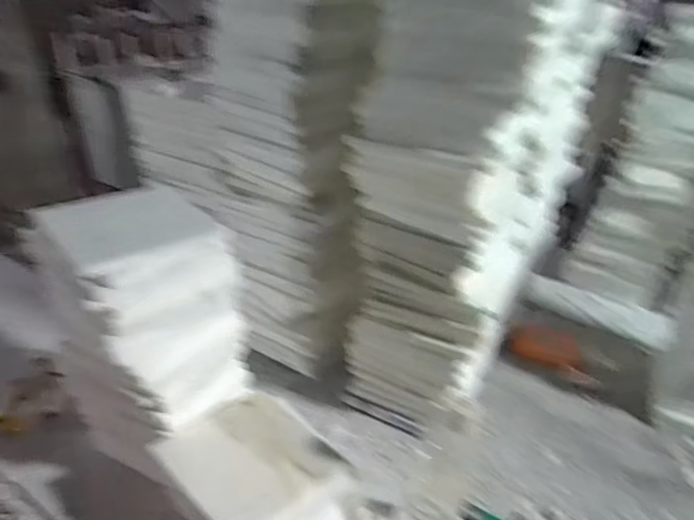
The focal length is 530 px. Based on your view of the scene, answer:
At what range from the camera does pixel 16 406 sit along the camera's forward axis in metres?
0.674

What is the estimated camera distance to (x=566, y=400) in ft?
2.746

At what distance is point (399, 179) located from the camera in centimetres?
63.1

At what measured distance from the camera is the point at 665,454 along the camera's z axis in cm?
74.2

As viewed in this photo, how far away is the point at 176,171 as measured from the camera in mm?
807

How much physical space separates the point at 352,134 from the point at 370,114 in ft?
0.103

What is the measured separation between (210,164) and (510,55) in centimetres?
43.0

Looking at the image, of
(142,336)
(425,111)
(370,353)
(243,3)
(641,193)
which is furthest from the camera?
(641,193)

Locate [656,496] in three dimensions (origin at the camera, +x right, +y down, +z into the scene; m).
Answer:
(0.384, 0.298, 0.677)

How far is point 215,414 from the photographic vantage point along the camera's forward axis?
58.5 centimetres

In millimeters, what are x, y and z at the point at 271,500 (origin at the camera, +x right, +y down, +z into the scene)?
(-75, 237, 491)

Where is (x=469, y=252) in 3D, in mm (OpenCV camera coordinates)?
(134, -6, 615)

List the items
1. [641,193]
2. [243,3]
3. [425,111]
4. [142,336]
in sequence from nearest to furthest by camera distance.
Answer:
1. [142,336]
2. [425,111]
3. [243,3]
4. [641,193]

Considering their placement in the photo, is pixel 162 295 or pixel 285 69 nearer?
pixel 162 295

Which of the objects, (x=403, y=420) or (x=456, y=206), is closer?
(x=456, y=206)

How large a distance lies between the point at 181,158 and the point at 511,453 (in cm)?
63.6

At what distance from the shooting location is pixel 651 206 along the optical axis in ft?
3.138

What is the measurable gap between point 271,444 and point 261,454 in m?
0.017

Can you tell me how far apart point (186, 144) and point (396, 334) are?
0.412 m

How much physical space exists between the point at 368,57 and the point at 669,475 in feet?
2.122

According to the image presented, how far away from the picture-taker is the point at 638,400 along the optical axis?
80.6 centimetres

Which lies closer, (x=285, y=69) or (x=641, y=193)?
(x=285, y=69)

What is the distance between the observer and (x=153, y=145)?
2.679ft
